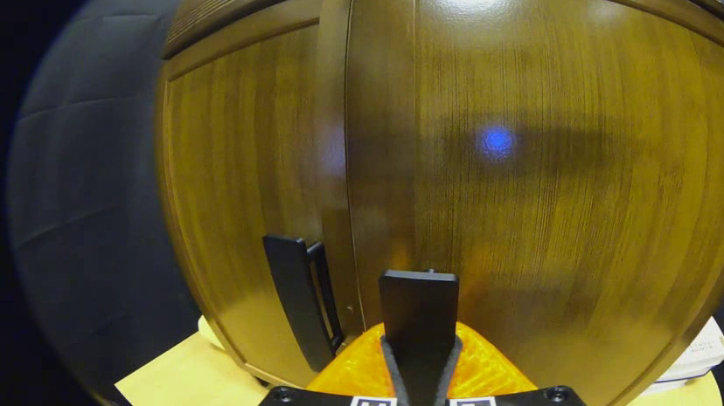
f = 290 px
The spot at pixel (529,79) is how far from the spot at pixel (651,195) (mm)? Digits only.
83
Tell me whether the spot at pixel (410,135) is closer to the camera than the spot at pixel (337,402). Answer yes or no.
No.
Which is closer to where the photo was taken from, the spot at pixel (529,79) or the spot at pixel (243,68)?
spot at pixel (529,79)
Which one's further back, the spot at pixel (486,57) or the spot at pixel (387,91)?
spot at pixel (387,91)
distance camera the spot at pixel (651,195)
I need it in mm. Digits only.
73
